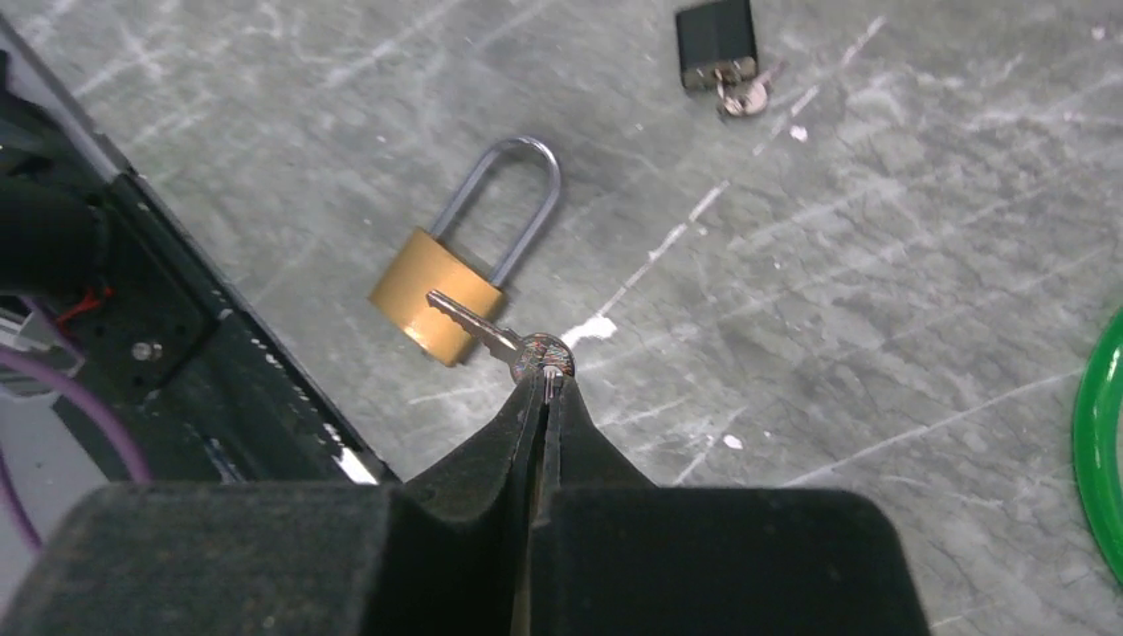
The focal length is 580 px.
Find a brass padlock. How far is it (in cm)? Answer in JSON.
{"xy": [427, 268], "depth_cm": 27.8}
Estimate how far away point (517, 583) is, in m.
0.060
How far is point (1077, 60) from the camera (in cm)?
23.7
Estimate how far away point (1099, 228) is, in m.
0.233
